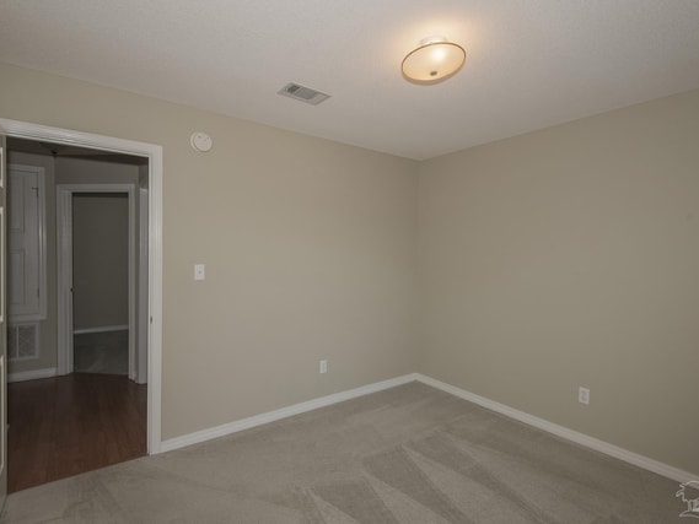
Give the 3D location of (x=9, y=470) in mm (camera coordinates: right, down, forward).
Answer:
(-2202, 1353, 2464)

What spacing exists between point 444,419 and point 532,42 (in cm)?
284

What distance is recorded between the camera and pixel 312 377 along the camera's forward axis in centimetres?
348

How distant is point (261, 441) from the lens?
288 centimetres

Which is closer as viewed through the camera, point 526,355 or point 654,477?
point 654,477

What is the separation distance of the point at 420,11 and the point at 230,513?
8.87 ft

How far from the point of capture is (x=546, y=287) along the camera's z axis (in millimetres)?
3113

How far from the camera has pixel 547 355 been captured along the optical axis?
3.11 meters

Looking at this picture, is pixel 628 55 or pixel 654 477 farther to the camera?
pixel 654 477

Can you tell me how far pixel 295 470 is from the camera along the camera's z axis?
2484 millimetres

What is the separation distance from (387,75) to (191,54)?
1097 mm

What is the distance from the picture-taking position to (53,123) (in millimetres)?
2313

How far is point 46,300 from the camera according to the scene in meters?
4.27

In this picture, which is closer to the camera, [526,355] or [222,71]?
[222,71]

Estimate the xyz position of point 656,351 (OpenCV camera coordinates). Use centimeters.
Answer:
(207, 61, 251)

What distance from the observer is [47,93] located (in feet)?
7.55

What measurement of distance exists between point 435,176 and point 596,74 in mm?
1960

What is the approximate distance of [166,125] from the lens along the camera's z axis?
2.69 m

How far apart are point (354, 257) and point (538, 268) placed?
5.45 ft

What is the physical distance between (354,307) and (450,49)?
8.27 feet

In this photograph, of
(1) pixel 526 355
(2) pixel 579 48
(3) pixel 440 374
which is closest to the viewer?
(2) pixel 579 48

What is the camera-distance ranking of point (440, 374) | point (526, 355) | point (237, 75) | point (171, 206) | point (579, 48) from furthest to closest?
point (440, 374)
point (526, 355)
point (171, 206)
point (237, 75)
point (579, 48)

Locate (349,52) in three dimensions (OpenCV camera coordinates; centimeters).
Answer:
(0, -111, 198)
